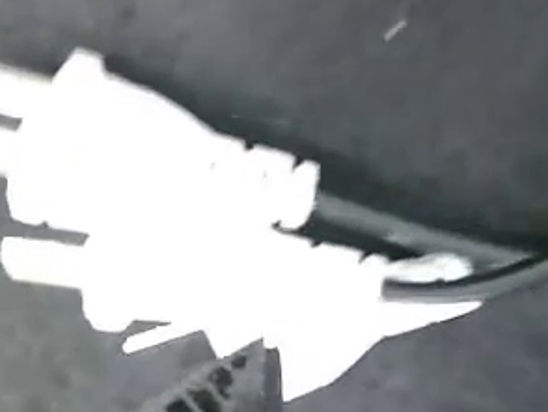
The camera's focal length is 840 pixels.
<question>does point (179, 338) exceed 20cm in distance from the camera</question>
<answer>No.</answer>
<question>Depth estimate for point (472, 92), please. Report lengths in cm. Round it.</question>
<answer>Around 12cm.</answer>
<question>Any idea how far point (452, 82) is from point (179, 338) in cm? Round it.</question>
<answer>Around 6cm.</answer>
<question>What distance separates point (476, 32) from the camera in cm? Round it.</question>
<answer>Around 12cm.</answer>
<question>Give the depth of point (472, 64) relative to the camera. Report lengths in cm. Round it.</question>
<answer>Around 12cm.</answer>
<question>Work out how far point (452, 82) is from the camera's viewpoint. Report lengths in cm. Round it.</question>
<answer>Around 12cm.</answer>
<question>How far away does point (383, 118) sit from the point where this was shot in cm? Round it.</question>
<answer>Around 12cm.</answer>
